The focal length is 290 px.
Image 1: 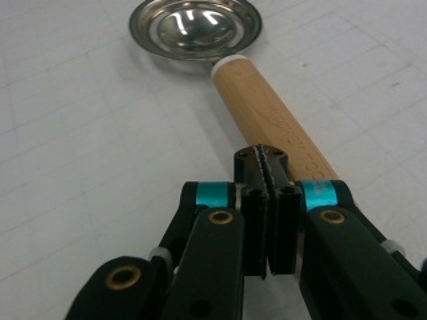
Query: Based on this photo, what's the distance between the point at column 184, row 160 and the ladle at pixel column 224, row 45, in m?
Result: 0.076 m
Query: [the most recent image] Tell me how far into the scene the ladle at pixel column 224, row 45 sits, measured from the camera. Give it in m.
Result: 0.164 m
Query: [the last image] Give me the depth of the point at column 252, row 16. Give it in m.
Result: 0.171 m
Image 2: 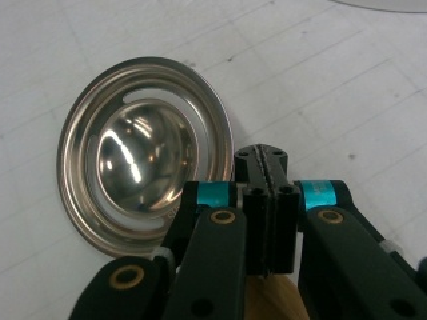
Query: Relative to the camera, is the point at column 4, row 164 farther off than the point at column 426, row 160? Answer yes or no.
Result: Yes
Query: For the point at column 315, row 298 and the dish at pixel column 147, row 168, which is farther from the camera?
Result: The dish at pixel column 147, row 168
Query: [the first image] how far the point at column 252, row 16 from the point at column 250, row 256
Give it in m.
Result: 0.147 m
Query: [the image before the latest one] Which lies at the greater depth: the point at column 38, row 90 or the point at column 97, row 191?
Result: The point at column 38, row 90
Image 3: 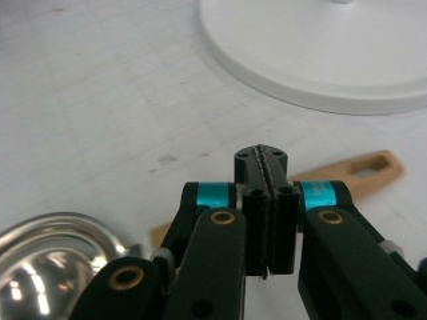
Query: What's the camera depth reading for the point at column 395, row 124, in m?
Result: 0.156 m
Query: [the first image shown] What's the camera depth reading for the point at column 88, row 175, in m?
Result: 0.132 m
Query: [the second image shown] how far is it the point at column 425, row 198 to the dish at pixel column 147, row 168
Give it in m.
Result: 0.102 m
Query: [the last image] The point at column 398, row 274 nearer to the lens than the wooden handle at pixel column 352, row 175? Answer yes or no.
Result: Yes
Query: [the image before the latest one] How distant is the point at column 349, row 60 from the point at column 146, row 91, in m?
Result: 0.090 m
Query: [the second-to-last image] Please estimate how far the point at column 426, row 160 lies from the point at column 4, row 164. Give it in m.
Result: 0.173 m
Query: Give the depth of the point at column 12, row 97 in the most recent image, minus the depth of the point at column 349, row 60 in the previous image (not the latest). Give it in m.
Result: 0.070 m
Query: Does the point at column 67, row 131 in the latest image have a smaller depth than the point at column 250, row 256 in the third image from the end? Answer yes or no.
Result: No
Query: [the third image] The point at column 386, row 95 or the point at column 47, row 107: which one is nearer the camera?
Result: The point at column 386, row 95
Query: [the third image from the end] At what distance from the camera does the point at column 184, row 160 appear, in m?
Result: 0.129 m
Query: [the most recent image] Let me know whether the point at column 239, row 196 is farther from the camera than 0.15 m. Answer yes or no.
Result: No
